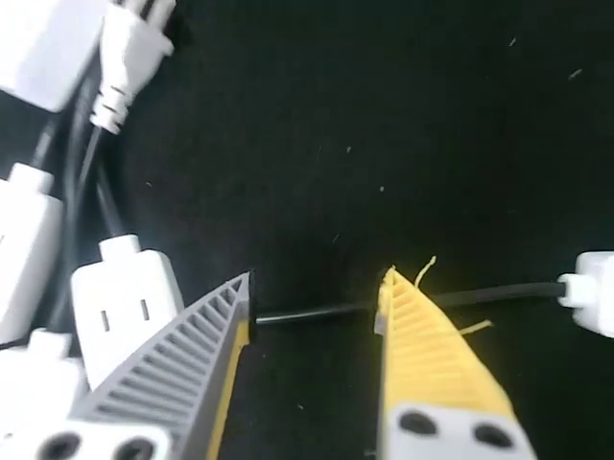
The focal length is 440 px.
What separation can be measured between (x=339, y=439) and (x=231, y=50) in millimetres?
144

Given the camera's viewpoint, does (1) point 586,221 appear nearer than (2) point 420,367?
No

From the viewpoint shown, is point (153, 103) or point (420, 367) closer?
point (420, 367)

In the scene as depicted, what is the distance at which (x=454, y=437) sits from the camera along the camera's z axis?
0.075m

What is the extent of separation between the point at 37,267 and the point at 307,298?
88mm

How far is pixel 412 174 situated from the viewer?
6.24 inches

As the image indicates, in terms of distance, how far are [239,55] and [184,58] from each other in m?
0.020

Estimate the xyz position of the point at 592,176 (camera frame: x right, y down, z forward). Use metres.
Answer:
(0.109, -0.018, 0.161)

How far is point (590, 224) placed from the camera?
0.159 meters

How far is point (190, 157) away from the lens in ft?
0.514

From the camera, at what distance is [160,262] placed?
139 millimetres

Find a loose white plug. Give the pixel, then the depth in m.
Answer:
(135,43), 0.142 m

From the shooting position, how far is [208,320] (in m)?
0.106

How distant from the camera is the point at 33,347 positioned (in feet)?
0.450

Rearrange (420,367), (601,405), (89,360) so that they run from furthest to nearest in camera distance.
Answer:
(601,405), (89,360), (420,367)

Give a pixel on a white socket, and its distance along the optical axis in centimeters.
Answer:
(129, 307), 13.3 centimeters

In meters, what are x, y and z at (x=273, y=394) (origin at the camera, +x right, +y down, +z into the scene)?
(-0.008, 0.059, 0.151)

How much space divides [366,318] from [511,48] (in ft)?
0.377

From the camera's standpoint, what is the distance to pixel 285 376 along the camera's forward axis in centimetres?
15.1
